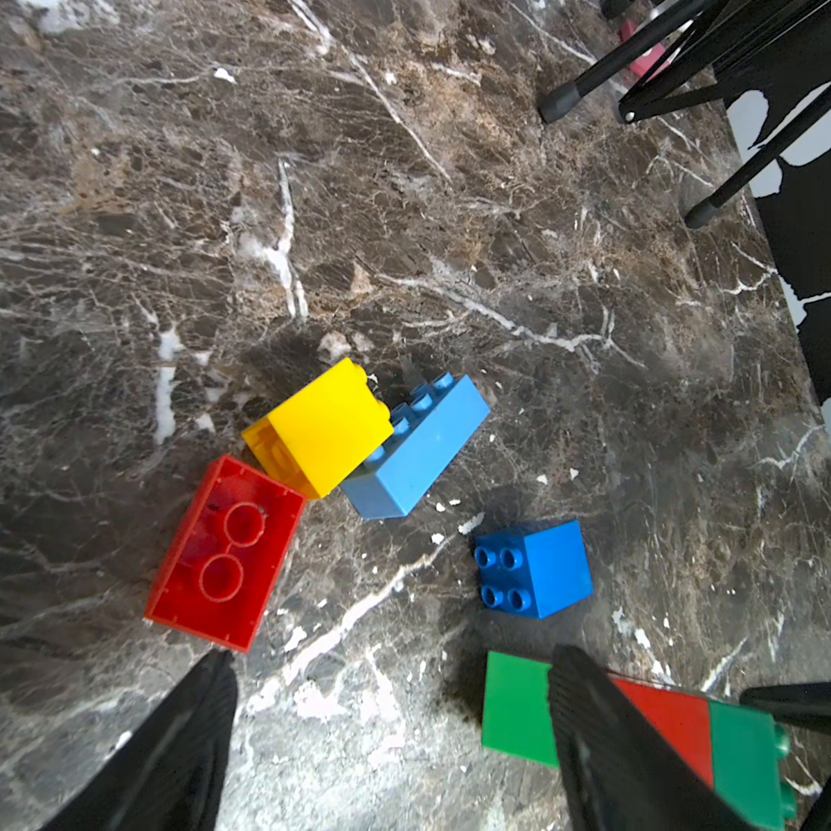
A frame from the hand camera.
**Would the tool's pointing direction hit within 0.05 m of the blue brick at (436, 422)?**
Yes.

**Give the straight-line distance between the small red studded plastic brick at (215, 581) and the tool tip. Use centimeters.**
7.0

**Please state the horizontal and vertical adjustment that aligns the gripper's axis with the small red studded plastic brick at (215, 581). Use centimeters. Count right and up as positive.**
-5.2, -2.1

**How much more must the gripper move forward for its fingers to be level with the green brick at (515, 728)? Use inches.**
1.7

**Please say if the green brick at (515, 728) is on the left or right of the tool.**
right

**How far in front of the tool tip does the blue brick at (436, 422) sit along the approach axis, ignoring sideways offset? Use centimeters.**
10.1

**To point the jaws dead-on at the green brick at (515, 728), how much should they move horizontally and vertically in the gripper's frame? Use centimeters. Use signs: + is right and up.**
4.9, -9.5

